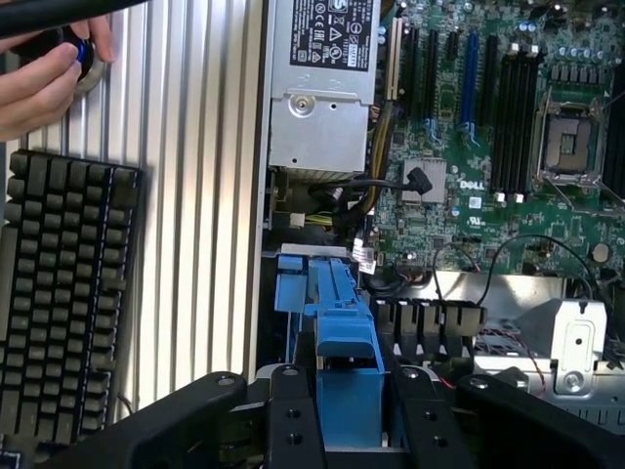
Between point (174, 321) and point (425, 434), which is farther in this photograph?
point (174, 321)

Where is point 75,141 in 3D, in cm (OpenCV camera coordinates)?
(-24.9, -10.3, 40.1)

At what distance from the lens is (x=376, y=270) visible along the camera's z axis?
41.5cm

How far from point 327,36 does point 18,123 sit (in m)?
0.30

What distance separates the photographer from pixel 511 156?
1.331 ft

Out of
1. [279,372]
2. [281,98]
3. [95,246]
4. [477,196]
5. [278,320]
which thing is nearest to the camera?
[279,372]

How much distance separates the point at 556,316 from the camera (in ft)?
1.11

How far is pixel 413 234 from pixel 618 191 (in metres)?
0.23

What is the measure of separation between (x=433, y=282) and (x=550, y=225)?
142 millimetres

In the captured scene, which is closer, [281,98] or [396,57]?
[281,98]

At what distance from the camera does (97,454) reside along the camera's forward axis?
73 millimetres

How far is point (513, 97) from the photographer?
400 mm

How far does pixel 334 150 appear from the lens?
250 millimetres

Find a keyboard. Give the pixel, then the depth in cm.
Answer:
(58, 303), 38.3 cm

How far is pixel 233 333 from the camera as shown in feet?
1.40

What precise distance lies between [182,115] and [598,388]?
1.590ft

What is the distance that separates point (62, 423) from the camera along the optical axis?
1.273 feet

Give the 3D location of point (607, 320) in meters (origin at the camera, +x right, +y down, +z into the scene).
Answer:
(0.340, 0.095, 0.437)
